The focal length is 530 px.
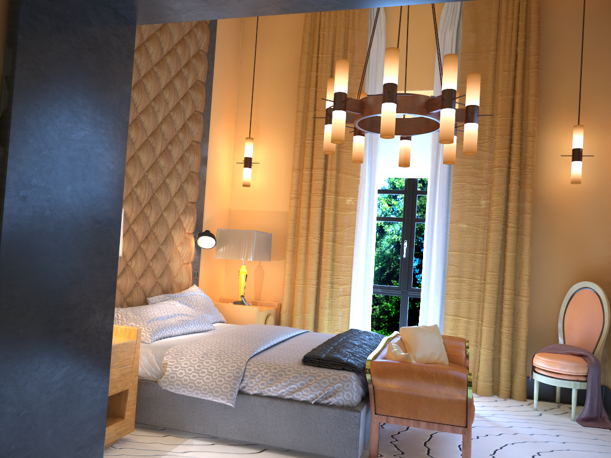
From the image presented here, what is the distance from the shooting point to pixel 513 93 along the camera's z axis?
16.6ft

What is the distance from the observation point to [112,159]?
6.82 feet

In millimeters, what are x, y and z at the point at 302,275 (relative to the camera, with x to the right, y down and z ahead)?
(-28, 367, 5531)

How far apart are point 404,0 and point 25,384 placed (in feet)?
5.93

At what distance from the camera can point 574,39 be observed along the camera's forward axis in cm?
509

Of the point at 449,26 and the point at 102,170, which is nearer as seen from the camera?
the point at 102,170

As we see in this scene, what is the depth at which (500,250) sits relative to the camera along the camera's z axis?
196 inches

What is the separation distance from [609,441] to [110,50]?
411 cm

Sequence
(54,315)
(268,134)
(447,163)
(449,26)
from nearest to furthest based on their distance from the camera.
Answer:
(54,315) → (447,163) → (449,26) → (268,134)

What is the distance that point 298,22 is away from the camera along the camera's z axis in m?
5.91

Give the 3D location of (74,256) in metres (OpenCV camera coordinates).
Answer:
(-0.83, 0.06, 1.91)

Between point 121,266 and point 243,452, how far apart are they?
1720 mm

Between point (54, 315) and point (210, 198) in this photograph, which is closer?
point (54, 315)

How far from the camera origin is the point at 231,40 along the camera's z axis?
5.88 metres

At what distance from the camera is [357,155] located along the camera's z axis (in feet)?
13.2

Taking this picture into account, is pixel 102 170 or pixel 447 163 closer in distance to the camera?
pixel 102 170

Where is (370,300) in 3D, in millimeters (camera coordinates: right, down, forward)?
(673, 626, 5446)

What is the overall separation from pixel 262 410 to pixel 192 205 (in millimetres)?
2430

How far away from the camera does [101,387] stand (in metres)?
2.09

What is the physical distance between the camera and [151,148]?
433 centimetres

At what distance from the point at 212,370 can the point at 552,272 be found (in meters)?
3.45

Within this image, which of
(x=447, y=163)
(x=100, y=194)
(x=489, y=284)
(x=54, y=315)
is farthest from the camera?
(x=489, y=284)

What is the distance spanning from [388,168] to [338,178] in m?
0.62
